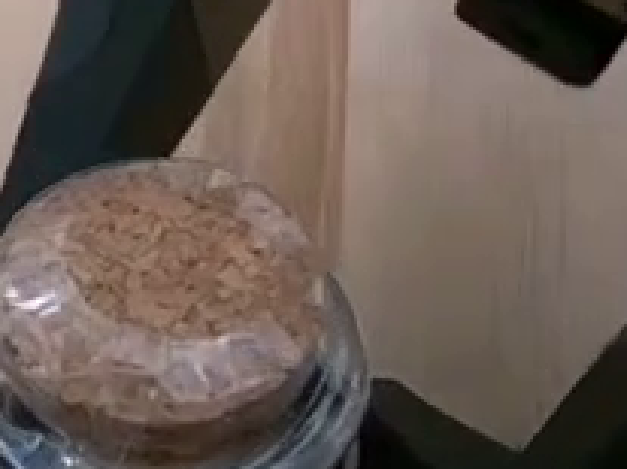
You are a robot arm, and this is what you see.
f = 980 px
[request] From where this photo was taken, how far away is the point at (43, 158) in centimetres? Round it. Spell it out.
[reply] ten centimetres
[request] Tell me the distance from the viewpoint to the point at (53, 361). (in centimetres) Round it. Spell it out.
[reply] eight centimetres
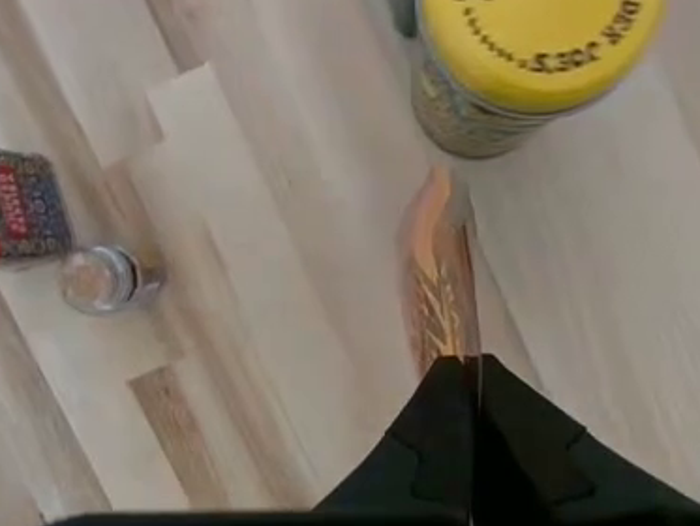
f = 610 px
[request] From where this photo was taken, how far away is the point at (237, 64) in centimetres? Round it. Spell it out.
[reply] thirty-eight centimetres
[request] Tell me the distance from the viewpoint to the point at (115, 29). (in centimetres) Round it. Spell it out.
[reply] thirty-eight centimetres
